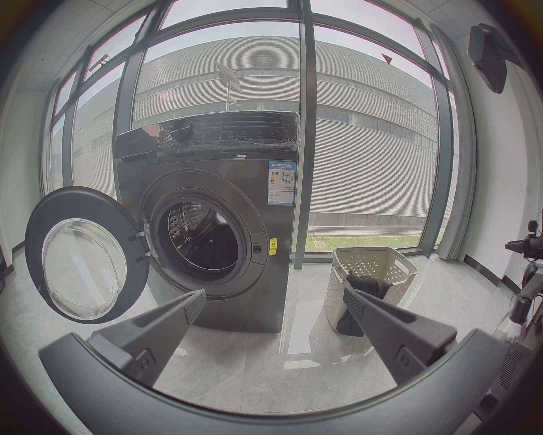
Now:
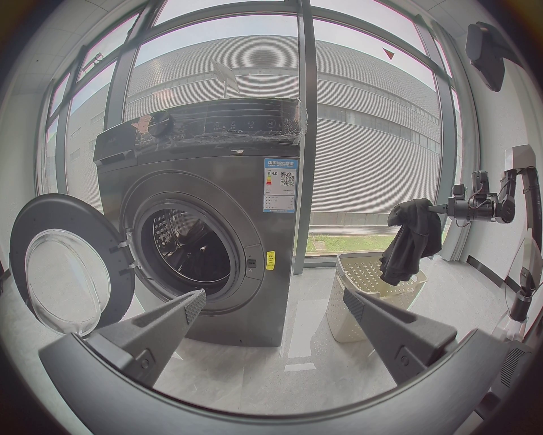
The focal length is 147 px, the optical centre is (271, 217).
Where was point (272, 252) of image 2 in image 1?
[274, 239]
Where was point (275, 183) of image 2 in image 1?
[277, 181]
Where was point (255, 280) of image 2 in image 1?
[259, 265]
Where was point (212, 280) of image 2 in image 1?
[220, 268]
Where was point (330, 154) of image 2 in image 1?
[330, 155]
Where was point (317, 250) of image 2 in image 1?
[317, 250]
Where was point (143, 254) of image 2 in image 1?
[159, 242]
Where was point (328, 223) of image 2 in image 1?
[326, 221]
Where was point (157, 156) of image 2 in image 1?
[178, 157]
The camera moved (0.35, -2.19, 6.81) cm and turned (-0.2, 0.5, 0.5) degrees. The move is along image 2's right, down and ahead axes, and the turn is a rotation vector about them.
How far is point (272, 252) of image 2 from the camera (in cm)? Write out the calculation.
Match in image 1: (274, 239)
Lens distortion: small
Without the rotation = (274, 239) rotated by (0.2, -0.5, -0.5) degrees = (273, 238)
Disparity in y = 238 − 252 = -14 px
Pixels from centre = 238 − 217 = 21 px
Depth = (focal length × move down − pixels from centre × move ahead) ÷ disparity = (147 × (-2.19) − 21 × 6.81) ÷ (-14) = (-321.93 − 143.01) ÷ (-14) = -464.94 ÷ (-14) = 33.2 cm
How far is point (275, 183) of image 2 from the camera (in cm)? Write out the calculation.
Match in image 1: (277, 181)
Lens distortion: small
Without the rotation = (277, 181) rotated by (0.2, -0.5, -0.5) degrees = (275, 180)
Disparity in y = 180 − 183 = -3 px, too small to triangulate
Depth by eye ≈ 28.8 cm
